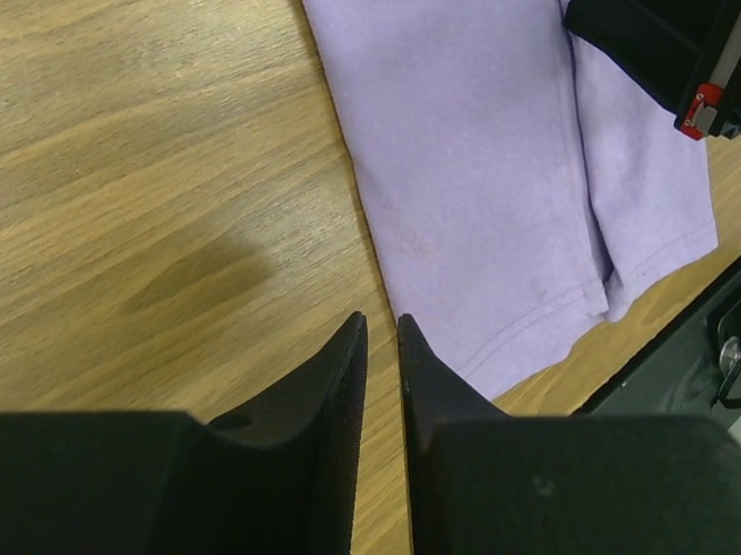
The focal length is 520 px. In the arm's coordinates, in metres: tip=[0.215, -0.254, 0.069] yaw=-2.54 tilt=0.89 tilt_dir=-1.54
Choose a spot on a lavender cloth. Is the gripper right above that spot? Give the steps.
Lavender cloth: pixel (443, 41)
Going straight down, the gripper lands at: (304, 289)
Gap right in the picture ≈ 0.060 m
Gap up in the picture ≈ 0.096 m
Picture right, in the arm's axes = (cos(yaw), sin(yaw)) = (cos(-2.54), sin(-2.54)) = (-0.824, -0.566)
Picture up, in the arm's axes = (-sin(yaw), cos(yaw)) = (0.566, -0.824)
Move = gap right × picture right + gap up × picture up = 0.060 × (-0.824, -0.566) + 0.096 × (0.566, -0.824) = (0.005, -0.113) m
Goal = tip + move = (0.215, -0.254) + (0.005, -0.113) = (0.220, -0.367) m
Length of the move = √(0.005² + (-0.113)²) = 0.113 m
Lined up (within 0.02 m)? 0.113 ≥ 0.02, so no
